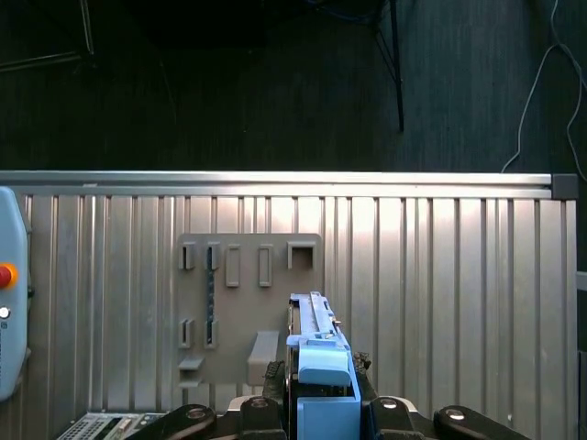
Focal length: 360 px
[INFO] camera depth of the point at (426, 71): 133 cm
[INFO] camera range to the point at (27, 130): 136 cm
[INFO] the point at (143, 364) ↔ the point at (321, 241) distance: 32 cm
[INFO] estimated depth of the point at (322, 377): 12 cm
